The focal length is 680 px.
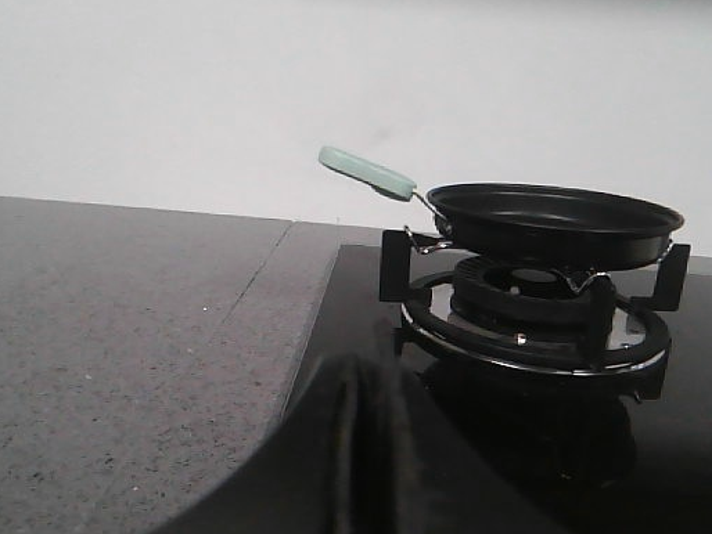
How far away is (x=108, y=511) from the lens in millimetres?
266

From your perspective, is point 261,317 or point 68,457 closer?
point 68,457

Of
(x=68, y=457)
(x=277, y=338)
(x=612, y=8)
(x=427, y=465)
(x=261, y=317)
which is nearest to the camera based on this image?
(x=427, y=465)

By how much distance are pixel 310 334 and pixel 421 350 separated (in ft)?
0.237

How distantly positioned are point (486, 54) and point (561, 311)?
36.6cm

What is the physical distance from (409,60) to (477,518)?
669 millimetres

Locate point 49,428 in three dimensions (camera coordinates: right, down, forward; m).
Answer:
(-0.141, 0.074, 0.319)

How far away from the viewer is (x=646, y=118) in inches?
27.38

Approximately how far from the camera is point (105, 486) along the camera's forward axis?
280 millimetres

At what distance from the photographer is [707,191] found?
0.714 m

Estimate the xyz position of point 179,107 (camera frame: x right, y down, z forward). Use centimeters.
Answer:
(-18.7, -17.0, 72.3)

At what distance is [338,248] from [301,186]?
0.120 m

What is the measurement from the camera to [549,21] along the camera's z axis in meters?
0.673

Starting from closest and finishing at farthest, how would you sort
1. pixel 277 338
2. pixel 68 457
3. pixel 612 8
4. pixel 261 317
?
pixel 68 457 → pixel 277 338 → pixel 261 317 → pixel 612 8

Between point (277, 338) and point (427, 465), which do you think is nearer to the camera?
point (427, 465)

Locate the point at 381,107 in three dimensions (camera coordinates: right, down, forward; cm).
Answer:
(2.7, -16.8, 71.0)

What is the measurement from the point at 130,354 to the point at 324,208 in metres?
0.381

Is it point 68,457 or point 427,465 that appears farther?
point 68,457

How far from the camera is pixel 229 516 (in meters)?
0.068

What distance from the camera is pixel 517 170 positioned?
2.367 feet

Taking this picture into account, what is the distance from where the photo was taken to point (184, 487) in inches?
11.07

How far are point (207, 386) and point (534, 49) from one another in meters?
0.498

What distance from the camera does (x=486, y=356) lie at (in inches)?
15.86
